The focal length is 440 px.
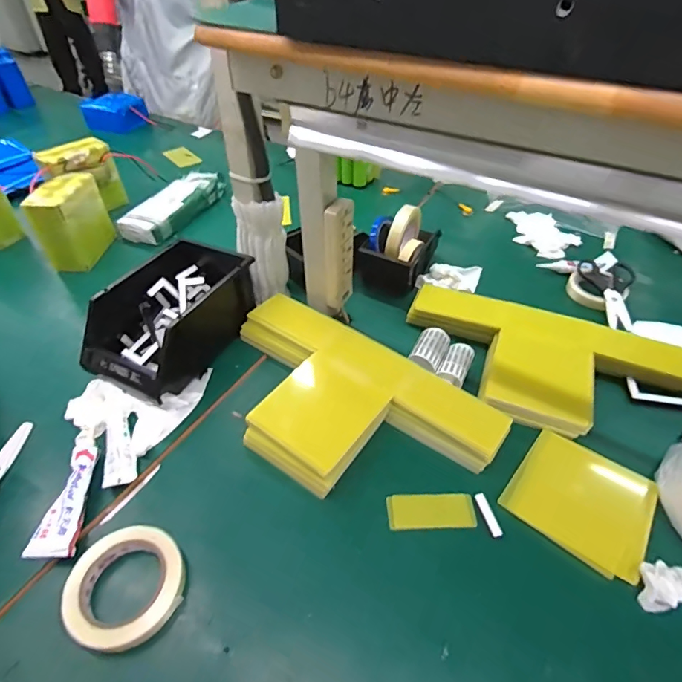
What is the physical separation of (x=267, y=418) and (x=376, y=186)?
769mm

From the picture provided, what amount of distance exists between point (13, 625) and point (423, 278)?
2.417 feet

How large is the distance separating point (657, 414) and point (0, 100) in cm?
215.0

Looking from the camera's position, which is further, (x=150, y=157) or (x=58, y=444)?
(x=150, y=157)

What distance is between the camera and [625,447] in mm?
594

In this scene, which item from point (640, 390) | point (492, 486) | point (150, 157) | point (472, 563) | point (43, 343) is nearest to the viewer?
point (472, 563)

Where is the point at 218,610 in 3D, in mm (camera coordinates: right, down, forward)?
(-127, 278, 457)

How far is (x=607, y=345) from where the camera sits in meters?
0.677

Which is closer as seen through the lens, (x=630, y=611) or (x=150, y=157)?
(x=630, y=611)

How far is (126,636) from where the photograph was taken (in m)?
0.424

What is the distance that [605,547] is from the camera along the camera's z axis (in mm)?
496

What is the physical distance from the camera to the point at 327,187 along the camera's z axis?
0.625m

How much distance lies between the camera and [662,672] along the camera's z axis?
1.400ft

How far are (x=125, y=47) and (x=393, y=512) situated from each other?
5.744 feet

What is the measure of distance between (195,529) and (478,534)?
1.075 ft

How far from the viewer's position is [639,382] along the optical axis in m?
0.659

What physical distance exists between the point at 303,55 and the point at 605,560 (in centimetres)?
58.6

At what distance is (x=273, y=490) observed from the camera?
0.553 m

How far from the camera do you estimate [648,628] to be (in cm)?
44.8

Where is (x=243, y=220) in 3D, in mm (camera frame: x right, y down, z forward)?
(-153, -189, 694)

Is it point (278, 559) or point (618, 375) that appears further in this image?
point (618, 375)

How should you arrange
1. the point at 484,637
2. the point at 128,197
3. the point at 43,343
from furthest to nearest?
the point at 128,197, the point at 43,343, the point at 484,637

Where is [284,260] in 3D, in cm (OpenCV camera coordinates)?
(-9.4, -13.6, 74.5)
